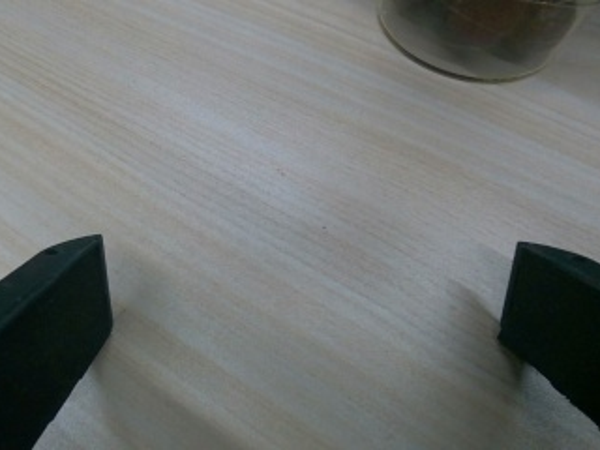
What depth does the camera see the spot at <252, 169> at?

Approx. 11.6 centimeters

please estimate depth for the spot at <389, 209>

Approx. 11.3 centimeters

What is the Euclidean distance between the spot at <252, 169> and the spot at <389, 209>?

Approx. 4.0 centimeters

